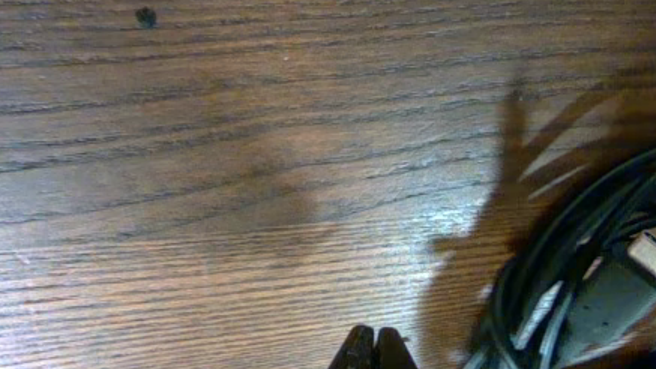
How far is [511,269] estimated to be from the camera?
118 millimetres

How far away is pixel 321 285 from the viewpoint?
0.113 meters

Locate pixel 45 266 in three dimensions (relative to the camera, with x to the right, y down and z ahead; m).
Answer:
(-0.053, 0.016, 0.099)

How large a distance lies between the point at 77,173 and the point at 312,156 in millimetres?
42

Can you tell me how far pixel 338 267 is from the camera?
4.40 inches

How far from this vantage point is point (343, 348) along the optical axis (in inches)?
3.23

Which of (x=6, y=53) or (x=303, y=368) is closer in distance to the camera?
(x=6, y=53)

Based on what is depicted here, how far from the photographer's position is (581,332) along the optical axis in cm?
10.8

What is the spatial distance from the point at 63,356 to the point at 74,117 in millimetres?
54

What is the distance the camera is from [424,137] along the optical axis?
0.101m

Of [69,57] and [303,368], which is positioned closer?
[69,57]

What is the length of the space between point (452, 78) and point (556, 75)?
24mm

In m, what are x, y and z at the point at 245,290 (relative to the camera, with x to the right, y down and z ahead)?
(-0.018, 0.023, 0.110)

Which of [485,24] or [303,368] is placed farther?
[303,368]

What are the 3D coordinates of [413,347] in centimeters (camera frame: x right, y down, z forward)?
(2.3, 4.3, 12.8)

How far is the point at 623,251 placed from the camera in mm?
100

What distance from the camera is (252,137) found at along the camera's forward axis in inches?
3.72

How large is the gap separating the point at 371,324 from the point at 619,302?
0.189 ft

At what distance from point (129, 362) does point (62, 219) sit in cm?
3.7

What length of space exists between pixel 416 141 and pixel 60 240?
71 mm

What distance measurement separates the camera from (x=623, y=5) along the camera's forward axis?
3.73 inches
